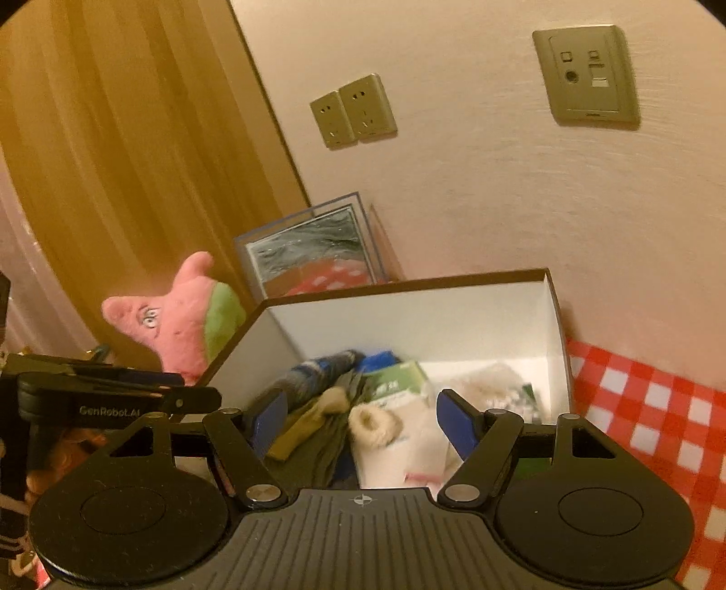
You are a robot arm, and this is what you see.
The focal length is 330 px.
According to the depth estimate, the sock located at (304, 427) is 31.9 centimetres from the camera.
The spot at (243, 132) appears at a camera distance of 54.5 centimetres.
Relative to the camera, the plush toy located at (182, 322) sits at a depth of 46.0 centimetres.
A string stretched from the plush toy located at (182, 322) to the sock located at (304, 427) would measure 27.5 centimetres.
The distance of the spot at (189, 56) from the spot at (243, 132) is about 20.0 centimetres.
